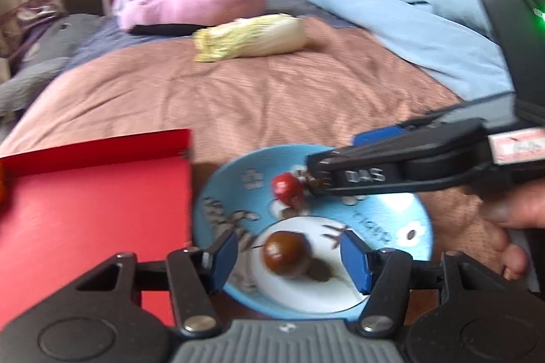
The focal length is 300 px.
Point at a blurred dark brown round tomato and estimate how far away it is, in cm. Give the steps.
Pixel: (286, 253)
Edge pixels: (262, 254), (312, 254)
Size in the image = 312 - 262 = 50 px
Physical size: about 3.8 cm
Depth = focal length * physical size / size in the image = 300 * 3.8 / 50 = 22.8 cm
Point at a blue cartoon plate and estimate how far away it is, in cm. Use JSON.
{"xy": [415, 238], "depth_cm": 24.5}
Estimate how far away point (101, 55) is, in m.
0.548
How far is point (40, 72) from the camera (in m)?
0.664
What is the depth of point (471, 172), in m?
0.106
